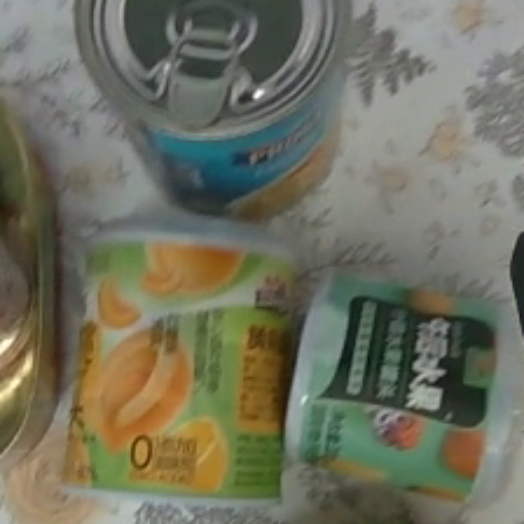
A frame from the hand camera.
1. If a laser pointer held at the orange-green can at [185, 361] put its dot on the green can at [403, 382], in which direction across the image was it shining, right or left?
Right.
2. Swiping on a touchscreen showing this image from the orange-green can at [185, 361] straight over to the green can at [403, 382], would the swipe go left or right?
Right.
